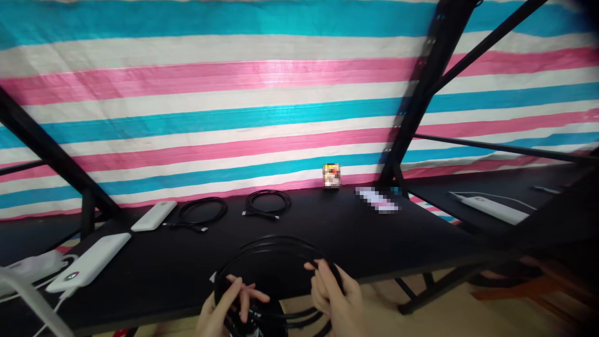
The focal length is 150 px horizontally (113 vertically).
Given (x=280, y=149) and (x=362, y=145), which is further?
(x=362, y=145)

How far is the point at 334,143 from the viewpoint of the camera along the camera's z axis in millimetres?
600

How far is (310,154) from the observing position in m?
0.599

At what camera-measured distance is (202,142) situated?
0.433 meters

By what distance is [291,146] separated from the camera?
55.4cm

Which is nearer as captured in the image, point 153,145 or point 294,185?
point 153,145

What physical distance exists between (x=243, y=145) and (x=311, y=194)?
1.240 feet

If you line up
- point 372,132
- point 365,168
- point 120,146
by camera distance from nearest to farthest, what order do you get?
1. point 120,146
2. point 372,132
3. point 365,168

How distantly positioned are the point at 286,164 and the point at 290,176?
7.5 cm

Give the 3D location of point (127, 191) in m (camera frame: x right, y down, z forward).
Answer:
(-0.635, 0.111, 0.458)

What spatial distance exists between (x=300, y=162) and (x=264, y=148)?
0.561 feet

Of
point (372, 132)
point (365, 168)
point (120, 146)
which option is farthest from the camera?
point (365, 168)

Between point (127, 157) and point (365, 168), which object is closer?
point (127, 157)

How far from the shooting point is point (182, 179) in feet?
1.611

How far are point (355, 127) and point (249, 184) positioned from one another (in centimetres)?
50.0

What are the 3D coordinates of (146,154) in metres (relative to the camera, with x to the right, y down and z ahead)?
(-0.496, -0.059, 0.410)

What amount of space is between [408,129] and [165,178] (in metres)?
0.919

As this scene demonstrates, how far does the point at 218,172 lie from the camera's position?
51.9cm

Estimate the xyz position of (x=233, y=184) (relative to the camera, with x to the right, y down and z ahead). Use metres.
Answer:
(-0.273, 0.085, 0.573)

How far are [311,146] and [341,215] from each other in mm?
350

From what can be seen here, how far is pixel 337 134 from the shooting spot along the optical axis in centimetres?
57.9

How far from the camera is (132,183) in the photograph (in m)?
0.440

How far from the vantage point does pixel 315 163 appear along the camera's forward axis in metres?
0.638
